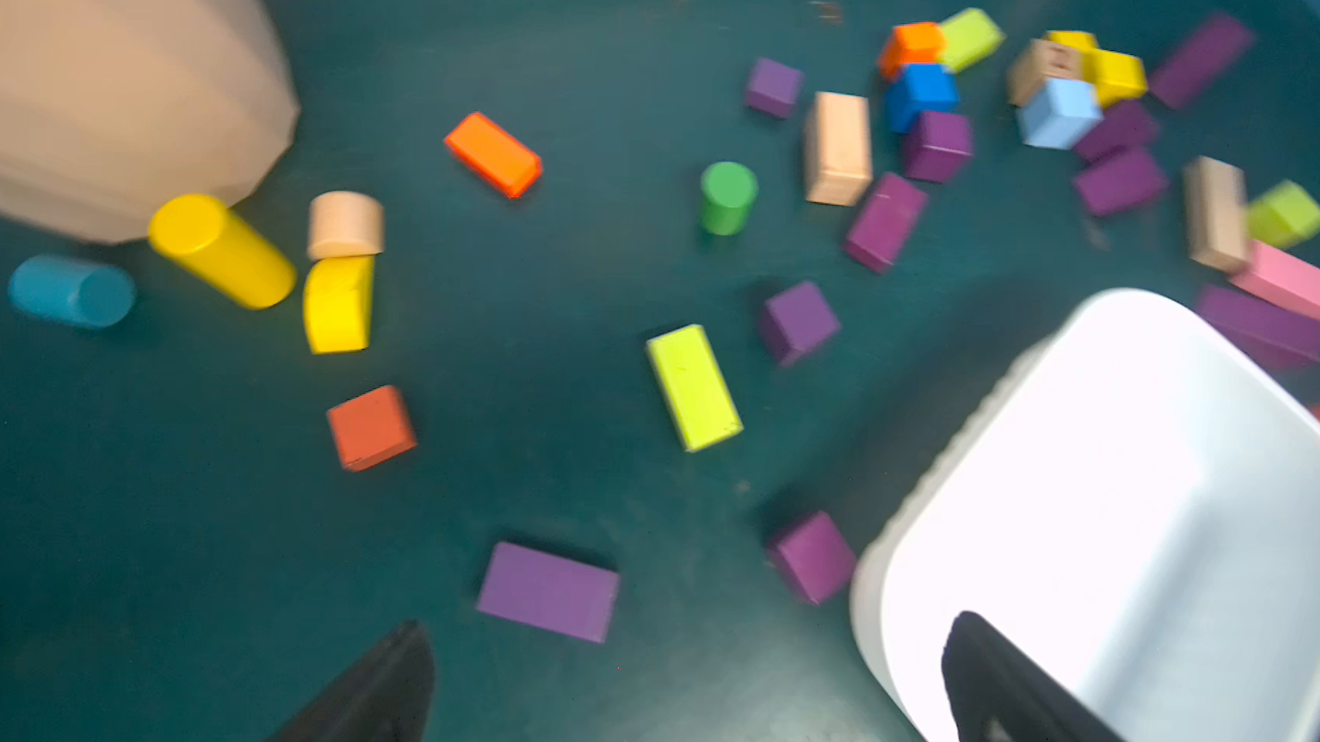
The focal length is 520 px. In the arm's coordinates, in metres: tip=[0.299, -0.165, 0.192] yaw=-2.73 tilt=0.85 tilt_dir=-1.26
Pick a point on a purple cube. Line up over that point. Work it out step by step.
Purple cube: at (812, 557)
Where the gripper would land: (644, 579)
Error right in the picture ≈ 0.078 m
Error up in the picture ≈ 0.009 m
Picture right, in the arm's axes = (cos(yaw), sin(yaw)) = (cos(-2.73), sin(-2.73)) = (-0.916, -0.400)
Picture up, in the arm's axes = (-sin(yaw), cos(yaw)) = (0.400, -0.916)
Move = error right × picture right + error up × picture up = 0.078 × (-0.916, -0.400) + 0.009 × (0.400, -0.916) = (-0.068, -0.039) m
Target = tip + move = (0.299, -0.165) + (-0.068, -0.039) = (0.231, -0.204) m
Length of the move = √((-0.068)² + (-0.039)²) = 0.078 m
Lined up already (within 0.02 m)? 0.078 ≥ 0.02, so no
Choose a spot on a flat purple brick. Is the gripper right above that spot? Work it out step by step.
Flat purple brick: at (548, 591)
Where the gripper would land: (644, 579)
Error right in the picture ≈ -0.045 m
Error up in the picture ≈ -0.005 m
Picture right, in the arm's axes = (cos(yaw), sin(yaw)) = (cos(-2.73), sin(-2.73)) = (-0.916, -0.400)
Picture up, in the arm's axes = (-sin(yaw), cos(yaw)) = (0.400, -0.916)
Move = error right × picture right + error up × picture up = -0.045 × (-0.916, -0.400) + (-0.005) × (0.400, -0.916) = (0.039, 0.023) m
Target = tip + move = (0.299, -0.165) + (0.039, 0.023) = (0.338, -0.142) m
Length of the move = √(0.039² + 0.023²) = 0.045 m
Lined up (within 0.02 m)? 0.045 ≥ 0.02, so no
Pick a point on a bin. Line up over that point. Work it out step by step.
Bin: at (1141, 513)
Where the gripper would land: (644, 579)
Error right in the picture ≈ 0.286 m
Error up in the picture ≈ 0.030 m
Picture right, in the arm's axes = (cos(yaw), sin(yaw)) = (cos(-2.73), sin(-2.73)) = (-0.916, -0.400)
Picture up, in the arm's axes = (-sin(yaw), cos(yaw)) = (0.400, -0.916)
Move = error right × picture right + error up × picture up = 0.286 × (-0.916, -0.400) + 0.030 × (0.400, -0.916) = (-0.250, -0.142) m
Target = tip + move = (0.299, -0.165) + (-0.250, -0.142) = (0.049, -0.307) m
Length of the move = √((-0.250)² + (-0.142)²) = 0.288 m
Lined up already (within 0.02 m)? 0.288 ≥ 0.02, so no
